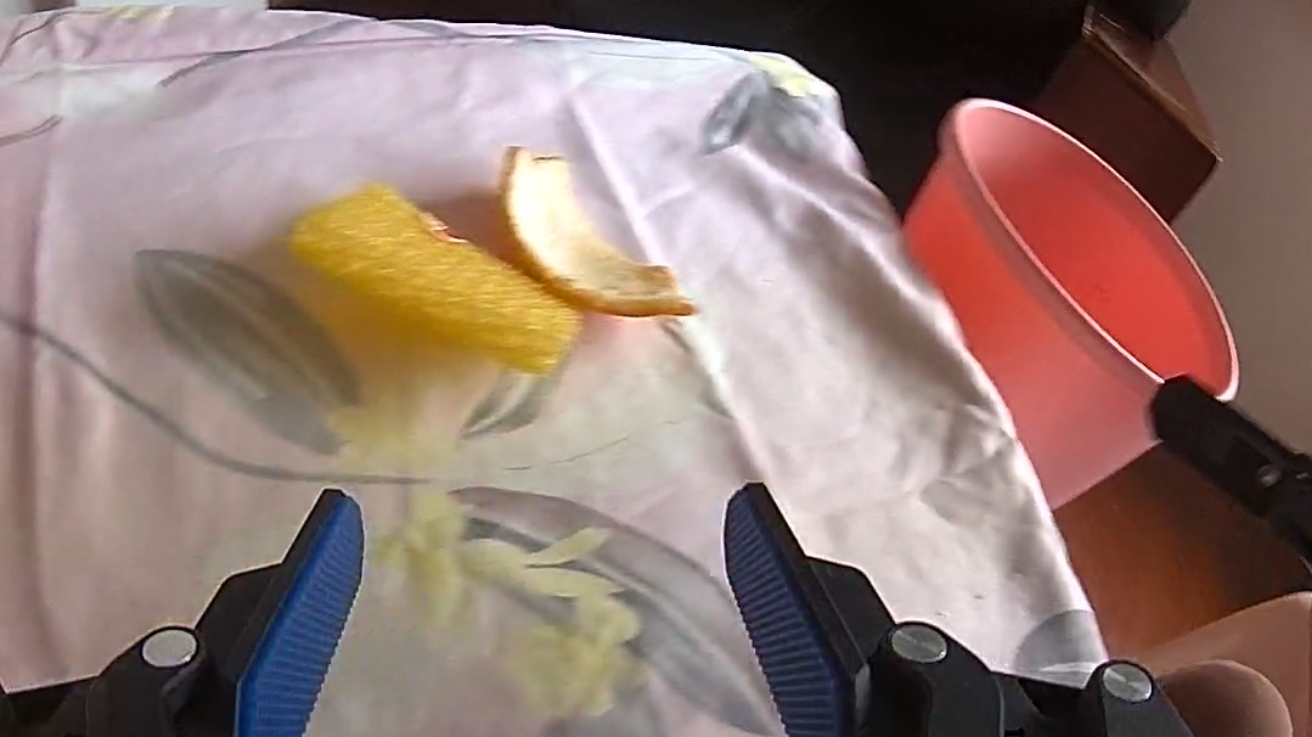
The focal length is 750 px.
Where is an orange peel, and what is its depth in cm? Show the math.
Location: (580, 253)
Endpoints: (501, 169), (642, 318)
Apparent span = sqrt((642 - 501)^2 + (318 - 169)^2) = 205 px
True span: about 6.6 cm
Depth = focal length * true span / apparent span = 750 * 6.6 / 205 = 24.1 cm
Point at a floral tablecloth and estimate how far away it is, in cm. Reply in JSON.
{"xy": [94, 460], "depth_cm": 16.6}
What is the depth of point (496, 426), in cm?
20.9
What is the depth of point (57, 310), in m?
0.188
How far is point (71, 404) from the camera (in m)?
0.173
